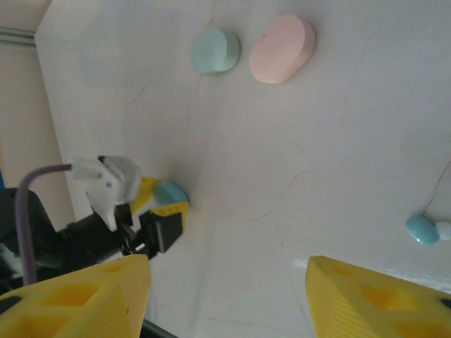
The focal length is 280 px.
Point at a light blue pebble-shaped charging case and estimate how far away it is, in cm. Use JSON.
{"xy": [215, 49], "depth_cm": 27.4}
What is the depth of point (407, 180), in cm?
20.3
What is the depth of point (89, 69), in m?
0.535
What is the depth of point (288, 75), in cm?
24.3
